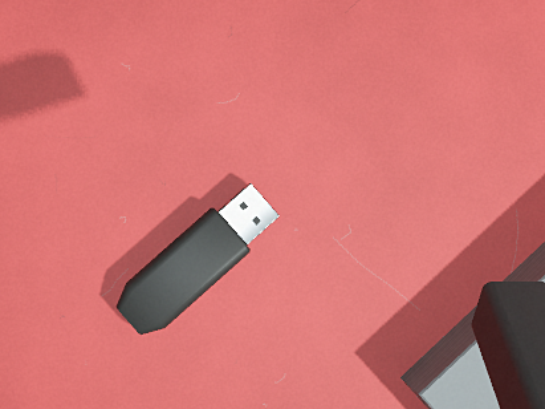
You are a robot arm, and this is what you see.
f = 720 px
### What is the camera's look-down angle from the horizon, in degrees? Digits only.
84

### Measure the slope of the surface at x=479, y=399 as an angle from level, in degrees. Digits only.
0

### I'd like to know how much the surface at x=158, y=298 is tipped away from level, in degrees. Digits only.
0

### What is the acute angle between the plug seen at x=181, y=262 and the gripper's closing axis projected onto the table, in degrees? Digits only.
42

